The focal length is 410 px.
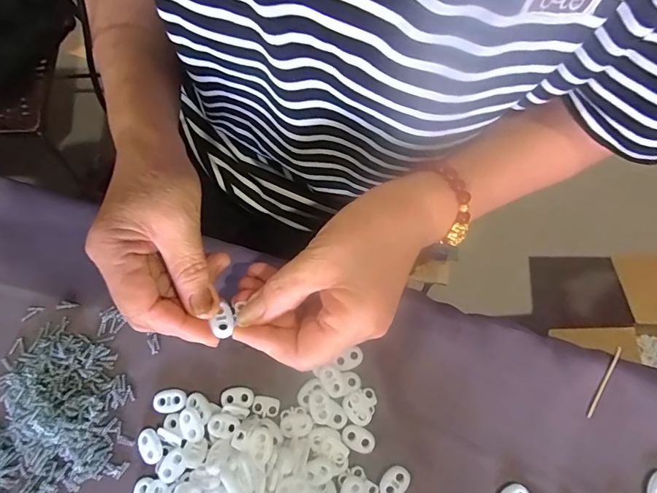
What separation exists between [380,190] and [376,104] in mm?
57

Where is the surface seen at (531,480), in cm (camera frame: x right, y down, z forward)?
(13.3, 15.5, 28.6)

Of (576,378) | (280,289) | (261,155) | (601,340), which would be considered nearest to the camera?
(280,289)

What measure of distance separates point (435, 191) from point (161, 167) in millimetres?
166

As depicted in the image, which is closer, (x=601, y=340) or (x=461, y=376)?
(x=461, y=376)

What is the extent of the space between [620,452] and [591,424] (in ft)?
0.076

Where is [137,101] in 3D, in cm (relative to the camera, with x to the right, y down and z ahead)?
(-12.8, -9.7, 26.6)

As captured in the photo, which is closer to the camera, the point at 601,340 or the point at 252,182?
the point at 252,182

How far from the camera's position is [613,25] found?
0.211 m

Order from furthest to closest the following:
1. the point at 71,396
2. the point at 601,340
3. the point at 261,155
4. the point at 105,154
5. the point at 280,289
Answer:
the point at 105,154, the point at 601,340, the point at 261,155, the point at 71,396, the point at 280,289

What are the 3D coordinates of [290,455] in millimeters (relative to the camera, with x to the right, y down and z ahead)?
(-25, 134, 266)

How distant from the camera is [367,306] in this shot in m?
0.226

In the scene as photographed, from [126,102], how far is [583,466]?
15.39 inches

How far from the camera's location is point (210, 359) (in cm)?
30.4

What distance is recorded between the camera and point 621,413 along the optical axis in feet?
0.982

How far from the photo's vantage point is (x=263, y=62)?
265 mm

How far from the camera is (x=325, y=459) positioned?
274 millimetres

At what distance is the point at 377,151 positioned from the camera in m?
0.304

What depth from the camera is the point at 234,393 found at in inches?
11.26

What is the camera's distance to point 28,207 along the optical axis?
1.045 ft

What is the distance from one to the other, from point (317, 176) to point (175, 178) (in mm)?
146

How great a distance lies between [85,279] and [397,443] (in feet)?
0.847

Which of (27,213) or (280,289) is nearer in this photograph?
(280,289)
